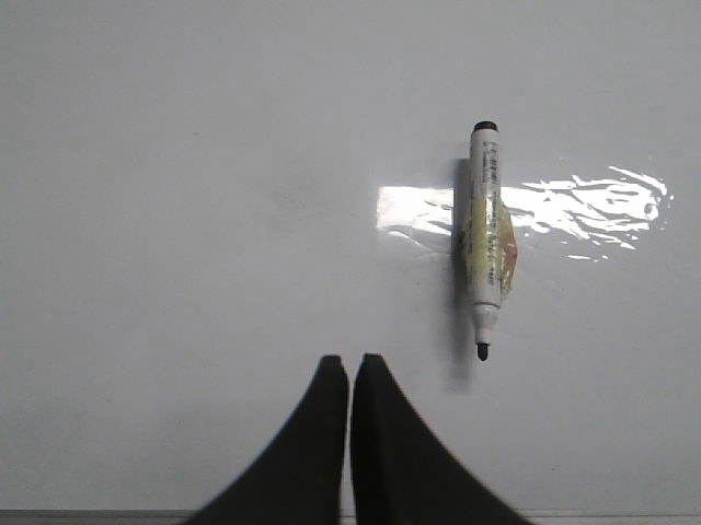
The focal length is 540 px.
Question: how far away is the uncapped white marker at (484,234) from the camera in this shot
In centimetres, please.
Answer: about 26.1 cm

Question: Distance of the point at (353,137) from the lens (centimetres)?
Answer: about 31.3 cm

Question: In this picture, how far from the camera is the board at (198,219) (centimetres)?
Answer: about 28.8 cm

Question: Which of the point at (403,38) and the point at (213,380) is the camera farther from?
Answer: the point at (403,38)

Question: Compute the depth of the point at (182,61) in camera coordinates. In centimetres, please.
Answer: about 32.6 cm

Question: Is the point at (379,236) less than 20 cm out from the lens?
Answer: no

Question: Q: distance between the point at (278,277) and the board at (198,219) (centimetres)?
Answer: about 5.4 cm

